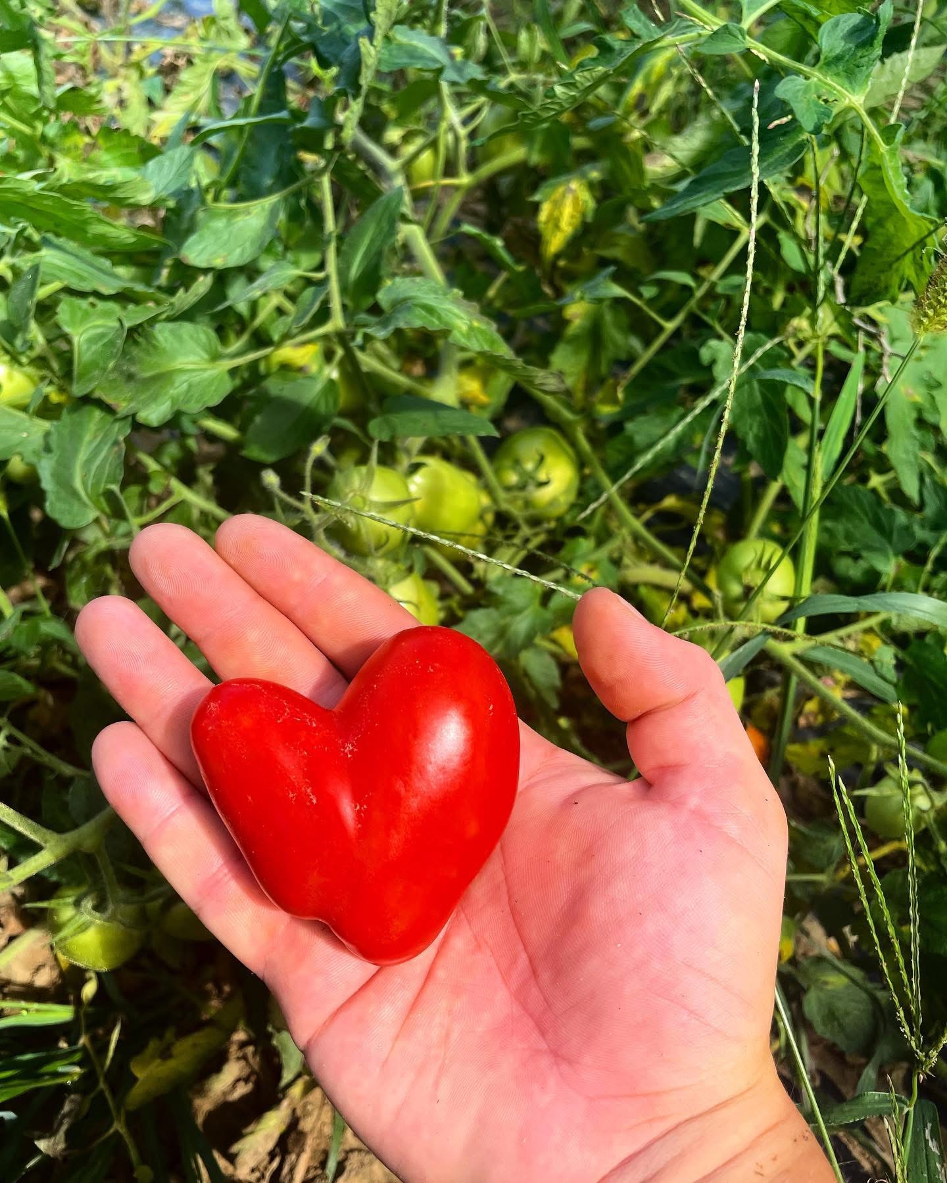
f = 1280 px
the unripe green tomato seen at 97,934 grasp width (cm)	4.7
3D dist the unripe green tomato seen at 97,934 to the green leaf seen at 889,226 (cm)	50.2
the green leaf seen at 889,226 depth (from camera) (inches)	22.8
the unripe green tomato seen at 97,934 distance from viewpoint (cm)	62.5
